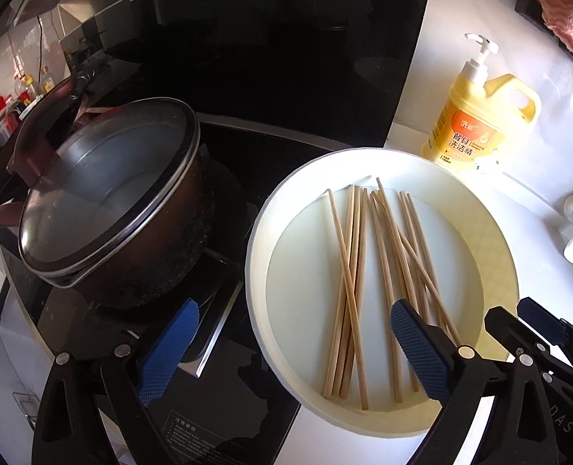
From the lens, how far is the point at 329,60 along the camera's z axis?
0.253 metres

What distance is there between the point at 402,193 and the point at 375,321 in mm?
167

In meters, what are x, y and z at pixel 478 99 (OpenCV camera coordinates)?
(0.231, -0.163, 0.193)

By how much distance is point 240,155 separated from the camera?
0.361 meters

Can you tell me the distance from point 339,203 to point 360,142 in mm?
130

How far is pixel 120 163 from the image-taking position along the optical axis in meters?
0.229

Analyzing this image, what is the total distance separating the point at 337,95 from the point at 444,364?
33.1 cm

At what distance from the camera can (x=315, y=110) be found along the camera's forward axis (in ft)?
1.078

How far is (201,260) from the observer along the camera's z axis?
0.214 meters

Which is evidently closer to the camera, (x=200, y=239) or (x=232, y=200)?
(x=200, y=239)

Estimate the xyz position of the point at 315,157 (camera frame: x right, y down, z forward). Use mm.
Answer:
(43, -113, 354)

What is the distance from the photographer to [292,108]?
1.114 ft

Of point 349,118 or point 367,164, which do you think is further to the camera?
point 349,118

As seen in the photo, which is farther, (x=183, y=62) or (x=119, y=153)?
(x=183, y=62)

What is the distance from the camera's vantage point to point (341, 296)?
223mm

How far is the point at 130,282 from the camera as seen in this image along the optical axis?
142 mm

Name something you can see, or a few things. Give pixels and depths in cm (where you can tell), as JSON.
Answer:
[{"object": "glass lid", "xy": [109, 188]}, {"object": "yellow dish-soap pump bottle", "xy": [482, 126], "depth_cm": 21.6}, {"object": "wide white bowl", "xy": [251, 245], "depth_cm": 19.0}]

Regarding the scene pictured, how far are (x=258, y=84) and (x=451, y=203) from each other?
324 mm
